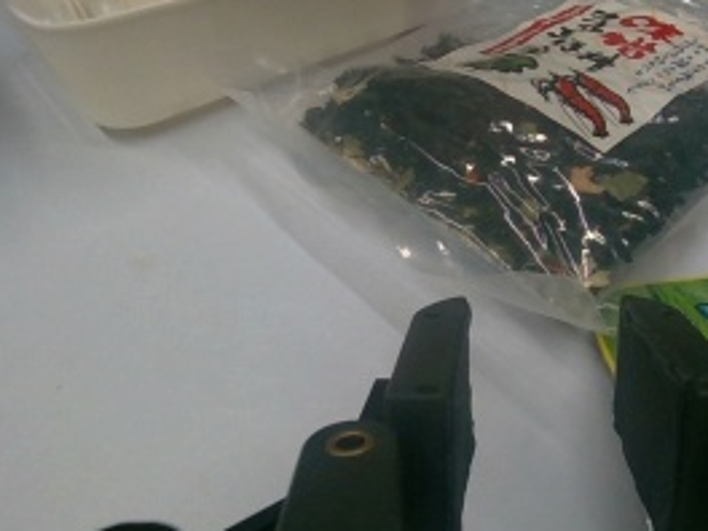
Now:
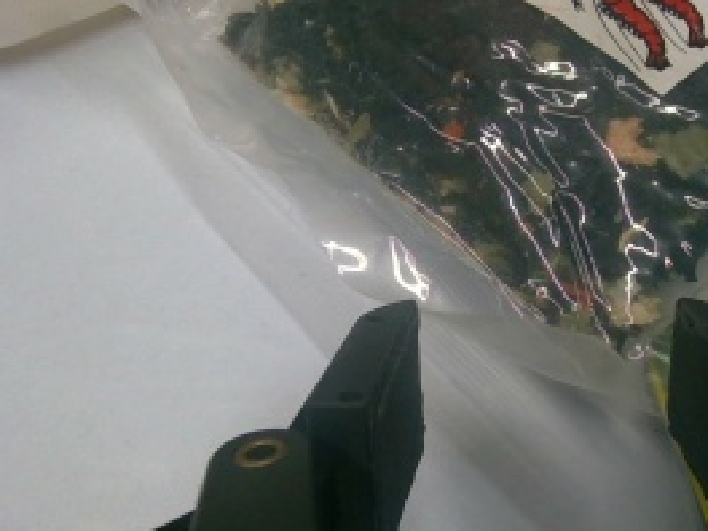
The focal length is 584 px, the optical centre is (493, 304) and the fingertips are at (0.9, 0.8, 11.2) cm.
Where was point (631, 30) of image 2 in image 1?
[583, 114]
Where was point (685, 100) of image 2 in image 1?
[619, 155]
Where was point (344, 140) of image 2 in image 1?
[395, 186]
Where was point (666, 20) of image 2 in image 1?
[605, 107]
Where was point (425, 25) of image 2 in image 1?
[447, 113]
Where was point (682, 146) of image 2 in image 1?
[619, 182]
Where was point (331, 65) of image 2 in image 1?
[385, 139]
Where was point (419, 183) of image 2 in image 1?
[450, 210]
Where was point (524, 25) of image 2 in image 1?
[513, 111]
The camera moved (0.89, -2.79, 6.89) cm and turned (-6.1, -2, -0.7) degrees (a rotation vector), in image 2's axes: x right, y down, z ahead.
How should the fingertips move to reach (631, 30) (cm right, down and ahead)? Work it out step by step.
In image 1: (583, 114)
Lens distortion: small
Without the rotation = (583, 114) rotated by (6.1, 2, 0.7) degrees = (611, 42)
Disparity in x = 611 - 631 = -20 px
Pixels from centre = 611 - 493 = 118 px
Depth = (focal length · move right - pixels from centre · move ahead) / disparity = (584 · 0.89 - 118 · 6.89) / (-20) = (519.76 - 813.02) / (-20) = -293.26 / (-20) = 14.7 cm
Right of the camera = (x - centre x) · depth / focal length = (631 - 493) · 14.7 / 584 = 3.5 cm
Down from the camera = (y - centre y) · depth / focal length = (30 - 304) · 14.7 / 584 = -6.9 cm
Offset = (right, down, depth) - fingertips = (3.5, -6.9, 14.7) - (0.9, 0.8, 11.2) = (2.6, -7.7, 3.5) cm
Is that point where the fingertips would close? no
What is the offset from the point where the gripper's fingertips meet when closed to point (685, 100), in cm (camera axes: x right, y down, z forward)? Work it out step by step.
In image 1: (619, 155)
Lens distortion: small
Without the rotation = (619, 155) rotated by (6.1, 2, 0.7) degrees = (647, 87)
Disparity in x = 647 - 685 = -38 px
Pixels from centre = 647 - 493 = 154 px
Depth = (focal length · move right - pixels from centre · move ahead) / disparity = (584 · 0.89 - 154 · 6.89) / (-38) = (519.76 - 1061.06) / (-38) = -541.3 / (-38) = 14.2 cm
Right of the camera = (x - centre x) · depth / focal length = (685 - 493) · 14.2 / 584 = 4.7 cm
Down from the camera = (y - centre y) · depth / focal length = (100 - 304) · 14.2 / 584 = -5.0 cm
Offset = (right, down, depth) - fingertips = (4.7, -5.0, 14.2) - (0.9, 0.8, 11.2) = (3.8, -5.8, 3.0) cm
Is that point where the fingertips would close? no
